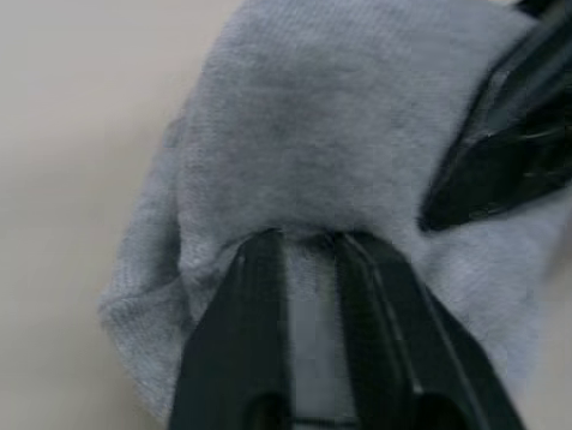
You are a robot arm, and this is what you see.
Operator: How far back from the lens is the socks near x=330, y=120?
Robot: Close to 3.3 inches.
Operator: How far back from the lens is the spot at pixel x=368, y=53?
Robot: Close to 3.3 inches.
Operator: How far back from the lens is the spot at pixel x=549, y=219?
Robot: Close to 4.1 inches.
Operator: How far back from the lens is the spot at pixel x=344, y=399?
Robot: Close to 3.5 inches.
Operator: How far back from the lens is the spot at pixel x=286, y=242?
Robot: Close to 3.6 inches.
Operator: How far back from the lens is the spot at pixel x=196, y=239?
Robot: Close to 3.5 inches.
